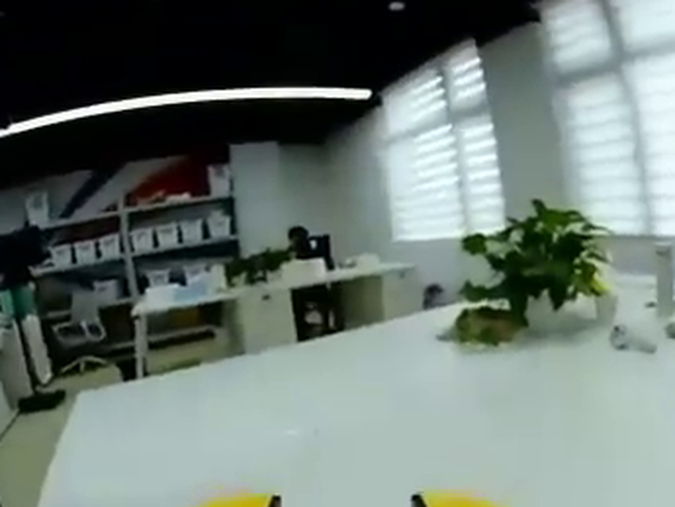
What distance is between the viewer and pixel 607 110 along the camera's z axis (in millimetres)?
2228

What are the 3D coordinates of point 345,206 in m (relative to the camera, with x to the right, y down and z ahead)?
(0.111, -0.670, 5.869)

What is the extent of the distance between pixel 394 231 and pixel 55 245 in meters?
4.320

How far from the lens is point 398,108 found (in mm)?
4523

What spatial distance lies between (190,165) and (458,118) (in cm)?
354.6

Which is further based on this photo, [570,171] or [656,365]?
[570,171]

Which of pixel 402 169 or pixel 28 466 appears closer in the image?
pixel 28 466

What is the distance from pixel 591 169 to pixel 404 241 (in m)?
2.509

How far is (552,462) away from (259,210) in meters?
5.468

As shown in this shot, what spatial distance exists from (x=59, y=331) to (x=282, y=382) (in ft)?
14.470

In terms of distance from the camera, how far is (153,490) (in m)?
0.483

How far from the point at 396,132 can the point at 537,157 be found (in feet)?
6.700

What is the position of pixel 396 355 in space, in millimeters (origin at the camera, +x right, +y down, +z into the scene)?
(150, 257, 1023)

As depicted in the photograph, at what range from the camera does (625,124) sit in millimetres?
2123

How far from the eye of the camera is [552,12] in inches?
96.13

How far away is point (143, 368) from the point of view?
301.8cm

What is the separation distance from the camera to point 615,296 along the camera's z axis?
0.994m

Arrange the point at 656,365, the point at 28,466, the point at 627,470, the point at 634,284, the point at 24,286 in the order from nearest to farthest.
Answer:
the point at 627,470, the point at 656,365, the point at 634,284, the point at 28,466, the point at 24,286

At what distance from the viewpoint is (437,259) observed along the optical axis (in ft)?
13.695

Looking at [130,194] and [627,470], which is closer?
[627,470]

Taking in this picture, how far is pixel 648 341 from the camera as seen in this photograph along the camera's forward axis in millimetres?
748

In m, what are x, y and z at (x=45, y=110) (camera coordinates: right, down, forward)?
(-2.978, -1.606, 3.331)

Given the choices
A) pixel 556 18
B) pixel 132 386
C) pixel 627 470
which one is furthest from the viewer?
pixel 556 18
